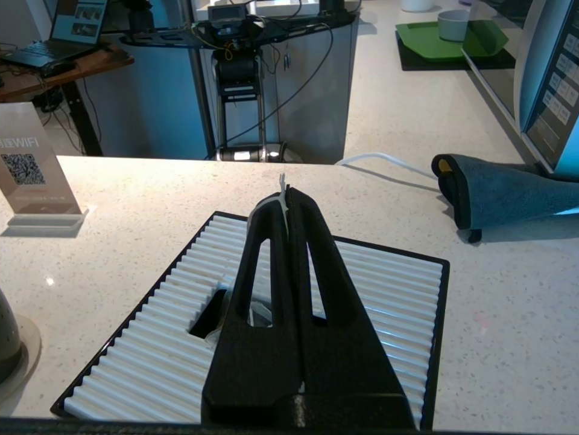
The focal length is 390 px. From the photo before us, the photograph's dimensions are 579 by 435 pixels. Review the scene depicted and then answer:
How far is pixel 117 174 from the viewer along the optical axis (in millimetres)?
560

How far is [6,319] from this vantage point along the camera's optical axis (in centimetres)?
30.0

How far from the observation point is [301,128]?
5.343 ft

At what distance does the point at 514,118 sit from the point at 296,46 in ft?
3.27

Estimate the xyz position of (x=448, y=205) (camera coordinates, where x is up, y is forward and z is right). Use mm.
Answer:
(14, 475, 185)

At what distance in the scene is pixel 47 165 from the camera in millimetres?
433

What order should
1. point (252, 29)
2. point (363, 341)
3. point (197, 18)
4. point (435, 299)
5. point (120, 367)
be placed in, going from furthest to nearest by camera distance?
point (197, 18) → point (252, 29) → point (435, 299) → point (120, 367) → point (363, 341)

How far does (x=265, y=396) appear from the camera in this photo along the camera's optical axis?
68 millimetres

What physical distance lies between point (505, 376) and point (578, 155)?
0.27 metres

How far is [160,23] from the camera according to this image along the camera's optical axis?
1407 mm

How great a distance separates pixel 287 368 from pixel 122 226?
446mm

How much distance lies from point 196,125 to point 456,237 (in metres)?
1.43

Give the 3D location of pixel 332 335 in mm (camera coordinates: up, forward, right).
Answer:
(-24, 80, 8)

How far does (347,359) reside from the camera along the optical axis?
7.5cm

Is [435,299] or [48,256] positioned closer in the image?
[435,299]

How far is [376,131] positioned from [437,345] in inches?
19.76

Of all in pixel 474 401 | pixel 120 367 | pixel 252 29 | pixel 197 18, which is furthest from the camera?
pixel 197 18

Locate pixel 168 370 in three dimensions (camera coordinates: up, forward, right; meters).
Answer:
(-0.062, 0.154, -0.049)

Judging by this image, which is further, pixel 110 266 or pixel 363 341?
pixel 110 266

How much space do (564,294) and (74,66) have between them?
4.316ft

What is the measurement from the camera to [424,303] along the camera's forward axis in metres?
0.18

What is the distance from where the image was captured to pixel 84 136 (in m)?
1.41

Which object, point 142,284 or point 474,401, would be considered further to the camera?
point 142,284
